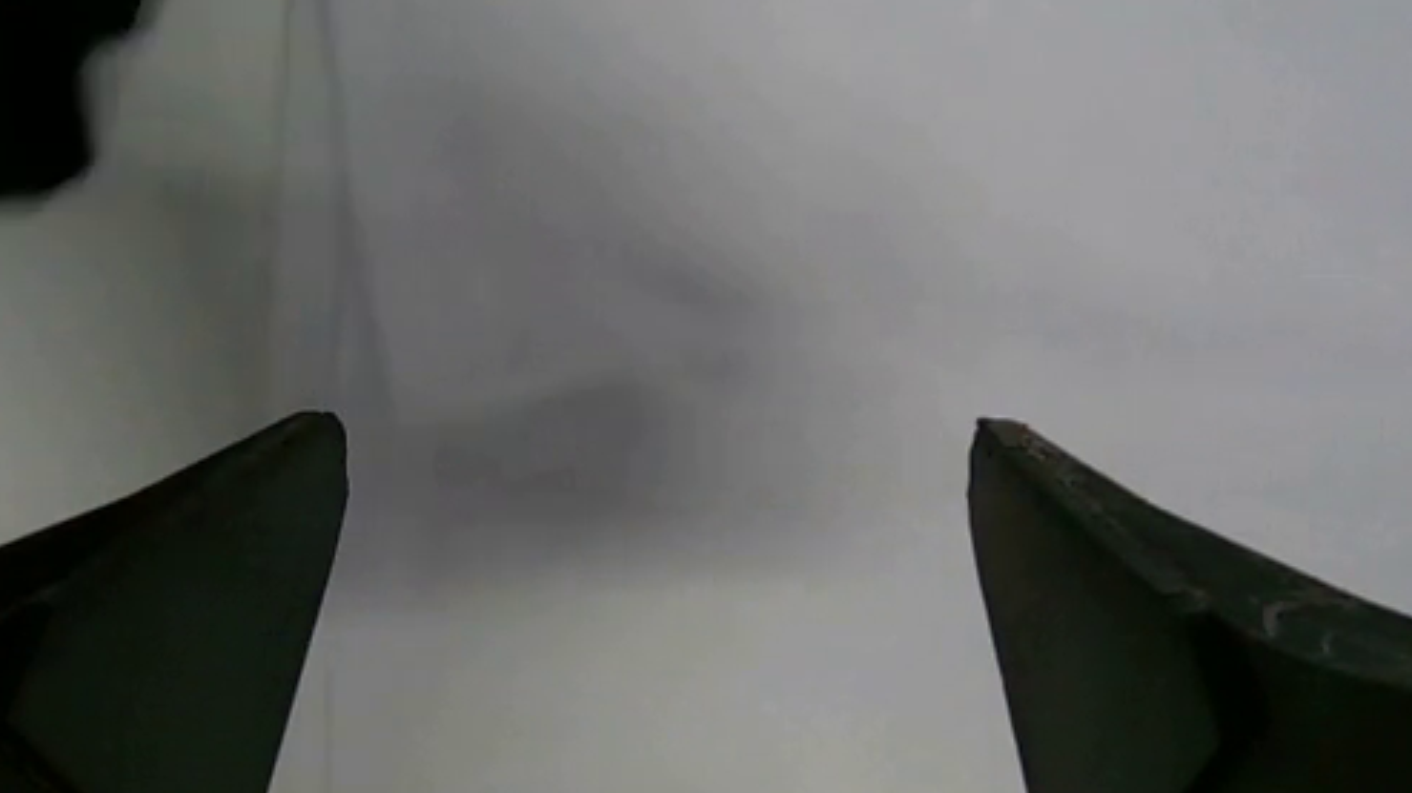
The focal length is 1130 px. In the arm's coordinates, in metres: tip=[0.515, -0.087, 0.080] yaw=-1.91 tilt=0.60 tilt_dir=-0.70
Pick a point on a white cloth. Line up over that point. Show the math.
White cloth: pixel (760, 133)
Spot straight below the gripper: (583, 297)
Offset right in the image: about 0.032 m
Offset up in the image: about 0.029 m
Image right, in the arm's axes = (cos(yaw), sin(yaw)) = (cos(-1.91), sin(-1.91)) = (-0.333, -0.943)
Image up, in the arm's axes = (-sin(yaw), cos(yaw)) = (0.943, -0.333)
Move = offset right * image right + offset up * image up = 0.032 * (-0.333, -0.943) + 0.029 * (0.943, -0.333) = (0.017, -0.040) m
Goal = tip + move = (0.515, -0.087) + (0.017, -0.040) = (0.532, -0.127) m
Length of the move = sqrt(0.017^2 + (-0.040)^2) = 0.043 m
Lined up already (within 0.02 m)? 0.043 >= 0.02, so no
